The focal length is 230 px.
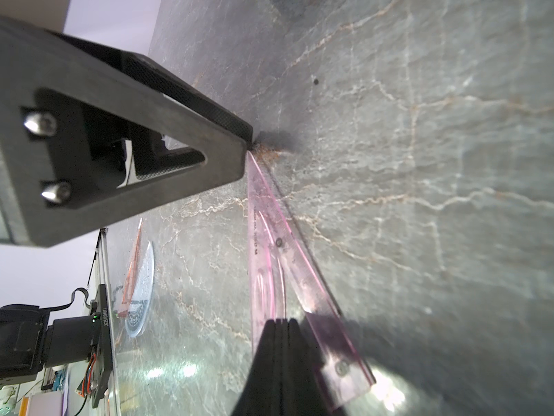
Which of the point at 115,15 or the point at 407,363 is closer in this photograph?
the point at 407,363

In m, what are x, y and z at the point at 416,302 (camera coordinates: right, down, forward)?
(0.042, 0.027, 0.071)

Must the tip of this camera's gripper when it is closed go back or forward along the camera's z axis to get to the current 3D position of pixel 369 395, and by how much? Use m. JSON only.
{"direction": "back", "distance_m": 0.019}

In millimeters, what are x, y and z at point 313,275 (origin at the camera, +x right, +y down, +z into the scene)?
(15, 26, 99)

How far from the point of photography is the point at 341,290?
0.089m

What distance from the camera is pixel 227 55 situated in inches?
7.77

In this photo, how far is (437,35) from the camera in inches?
3.03

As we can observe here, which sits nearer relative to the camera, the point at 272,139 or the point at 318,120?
the point at 318,120

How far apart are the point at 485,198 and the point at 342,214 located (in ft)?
0.141

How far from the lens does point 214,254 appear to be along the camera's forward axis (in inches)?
6.39

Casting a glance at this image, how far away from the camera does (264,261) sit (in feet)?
0.400

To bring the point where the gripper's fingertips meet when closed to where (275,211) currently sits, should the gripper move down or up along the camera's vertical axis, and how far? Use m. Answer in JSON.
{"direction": "up", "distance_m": 0.047}

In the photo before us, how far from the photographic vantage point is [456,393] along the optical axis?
0.203 feet

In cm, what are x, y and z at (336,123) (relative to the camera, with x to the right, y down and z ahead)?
(2.6, -3.5, 10.2)

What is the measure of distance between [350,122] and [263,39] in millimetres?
105

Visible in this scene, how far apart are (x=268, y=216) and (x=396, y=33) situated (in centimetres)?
9.1

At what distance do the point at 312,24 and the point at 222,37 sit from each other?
0.125 m

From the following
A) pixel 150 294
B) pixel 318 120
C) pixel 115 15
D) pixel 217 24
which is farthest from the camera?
pixel 115 15

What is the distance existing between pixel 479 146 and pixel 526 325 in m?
0.043

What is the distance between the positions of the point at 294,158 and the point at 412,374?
9.0 centimetres

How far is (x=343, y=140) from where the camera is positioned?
98 mm

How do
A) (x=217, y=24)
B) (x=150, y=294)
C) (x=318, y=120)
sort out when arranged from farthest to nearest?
(x=150, y=294) → (x=217, y=24) → (x=318, y=120)

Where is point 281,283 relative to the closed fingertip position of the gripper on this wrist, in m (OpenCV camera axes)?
(0.001, -0.015, 0.014)

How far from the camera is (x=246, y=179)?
14.6 centimetres

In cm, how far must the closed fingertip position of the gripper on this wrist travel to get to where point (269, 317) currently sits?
1.7

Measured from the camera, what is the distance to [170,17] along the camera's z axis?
0.412 metres

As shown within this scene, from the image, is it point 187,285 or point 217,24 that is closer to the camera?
point 187,285
